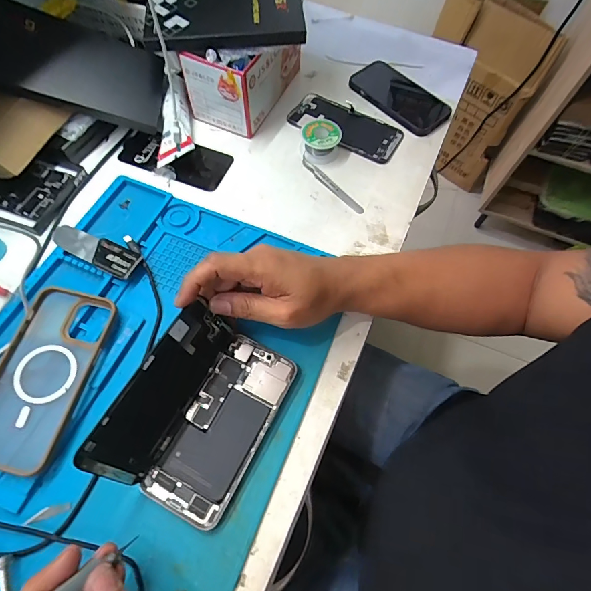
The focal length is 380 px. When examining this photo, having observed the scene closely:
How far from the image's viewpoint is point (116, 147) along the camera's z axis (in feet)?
1.674

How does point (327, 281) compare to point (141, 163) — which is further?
point (141, 163)

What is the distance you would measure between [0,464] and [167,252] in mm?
246

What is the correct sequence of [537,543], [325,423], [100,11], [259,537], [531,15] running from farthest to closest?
[531,15] → [100,11] → [325,423] → [259,537] → [537,543]

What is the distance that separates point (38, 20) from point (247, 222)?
1.104 ft

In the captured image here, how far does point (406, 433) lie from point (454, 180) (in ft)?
3.997

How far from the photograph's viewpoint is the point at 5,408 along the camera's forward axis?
13.31 inches

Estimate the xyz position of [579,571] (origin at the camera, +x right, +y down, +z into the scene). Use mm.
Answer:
(155, 151, 206)

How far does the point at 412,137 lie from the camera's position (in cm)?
52.3

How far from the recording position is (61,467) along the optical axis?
330mm

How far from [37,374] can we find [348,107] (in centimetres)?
50.9

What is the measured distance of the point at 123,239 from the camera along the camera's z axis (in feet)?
1.374

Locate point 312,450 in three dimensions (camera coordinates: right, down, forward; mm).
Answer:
(16, 143, 347)

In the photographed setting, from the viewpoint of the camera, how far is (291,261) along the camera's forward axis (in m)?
0.323

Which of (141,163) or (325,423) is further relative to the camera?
(141,163)

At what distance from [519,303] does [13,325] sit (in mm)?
514

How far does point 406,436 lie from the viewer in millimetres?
518

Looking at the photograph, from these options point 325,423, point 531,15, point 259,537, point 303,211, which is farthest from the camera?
point 531,15

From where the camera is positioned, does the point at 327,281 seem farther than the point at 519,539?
Yes

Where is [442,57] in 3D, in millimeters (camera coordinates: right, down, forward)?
(232, -376, 595)

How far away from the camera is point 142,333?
0.383 m

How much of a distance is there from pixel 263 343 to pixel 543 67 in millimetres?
1137

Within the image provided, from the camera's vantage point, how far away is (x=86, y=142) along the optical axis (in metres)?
0.517
